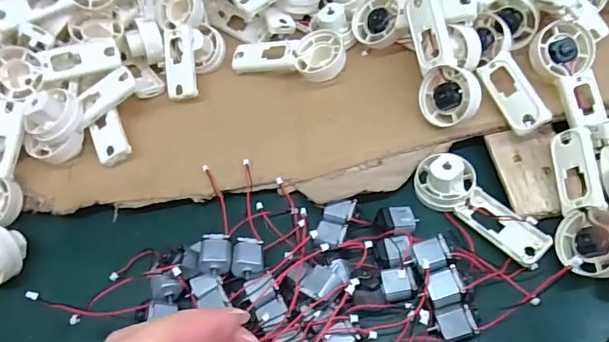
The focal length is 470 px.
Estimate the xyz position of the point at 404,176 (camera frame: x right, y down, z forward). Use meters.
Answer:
(0.070, 0.004, 0.326)

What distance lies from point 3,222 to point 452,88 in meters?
0.321

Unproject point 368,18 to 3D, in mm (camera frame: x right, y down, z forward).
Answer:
(50, -119, 361)

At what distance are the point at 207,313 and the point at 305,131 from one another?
8.08 inches

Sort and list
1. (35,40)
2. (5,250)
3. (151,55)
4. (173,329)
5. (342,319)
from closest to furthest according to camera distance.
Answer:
(173,329) < (342,319) < (5,250) < (35,40) < (151,55)

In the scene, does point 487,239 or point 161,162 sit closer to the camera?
point 487,239

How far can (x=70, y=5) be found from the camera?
361 mm

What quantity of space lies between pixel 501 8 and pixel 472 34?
0.039 metres

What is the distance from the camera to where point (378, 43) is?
36.1 centimetres

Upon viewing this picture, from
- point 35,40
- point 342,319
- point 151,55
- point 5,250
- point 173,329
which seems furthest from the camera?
point 151,55

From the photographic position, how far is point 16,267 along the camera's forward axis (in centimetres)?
31.3

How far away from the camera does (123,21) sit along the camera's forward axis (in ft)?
1.235

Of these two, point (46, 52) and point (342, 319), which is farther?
point (46, 52)

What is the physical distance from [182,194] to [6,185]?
12.3cm

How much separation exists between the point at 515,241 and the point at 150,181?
25.2 cm

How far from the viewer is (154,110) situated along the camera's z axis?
37.4 cm

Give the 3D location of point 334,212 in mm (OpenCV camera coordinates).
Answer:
(20, 28, 310)

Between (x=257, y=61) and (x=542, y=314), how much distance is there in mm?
268

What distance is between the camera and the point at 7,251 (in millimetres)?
308

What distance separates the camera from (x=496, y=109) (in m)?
0.323

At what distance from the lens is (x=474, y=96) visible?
0.302 metres

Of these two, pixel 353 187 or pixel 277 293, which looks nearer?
pixel 277 293

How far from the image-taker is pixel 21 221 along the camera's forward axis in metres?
0.339
